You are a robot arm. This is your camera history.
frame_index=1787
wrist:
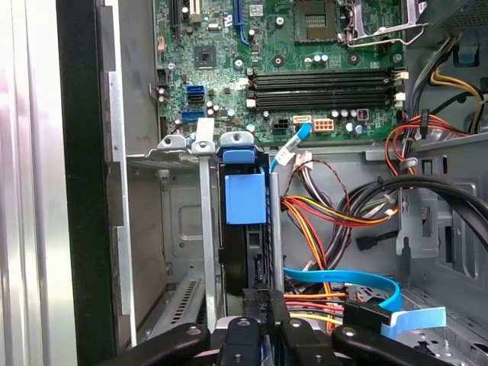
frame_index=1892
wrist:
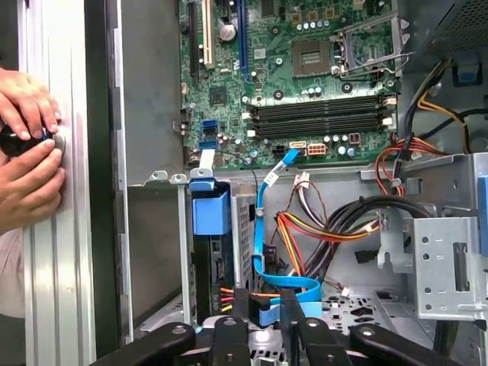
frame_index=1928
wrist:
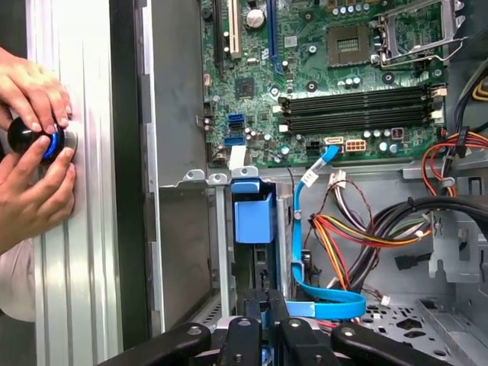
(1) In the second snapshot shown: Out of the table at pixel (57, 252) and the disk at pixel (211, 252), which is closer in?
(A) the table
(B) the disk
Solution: B
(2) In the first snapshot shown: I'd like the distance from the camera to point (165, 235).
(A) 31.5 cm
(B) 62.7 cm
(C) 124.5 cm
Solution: A
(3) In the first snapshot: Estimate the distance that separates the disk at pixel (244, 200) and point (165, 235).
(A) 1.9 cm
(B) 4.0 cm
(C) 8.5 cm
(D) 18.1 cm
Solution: D
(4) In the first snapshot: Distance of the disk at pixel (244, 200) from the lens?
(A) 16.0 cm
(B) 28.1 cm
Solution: A
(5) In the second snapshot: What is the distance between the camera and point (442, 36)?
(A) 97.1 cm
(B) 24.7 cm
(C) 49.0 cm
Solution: B
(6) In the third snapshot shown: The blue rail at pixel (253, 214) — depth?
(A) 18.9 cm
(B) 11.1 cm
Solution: A
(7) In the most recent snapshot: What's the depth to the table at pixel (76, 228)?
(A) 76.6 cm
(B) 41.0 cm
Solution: B
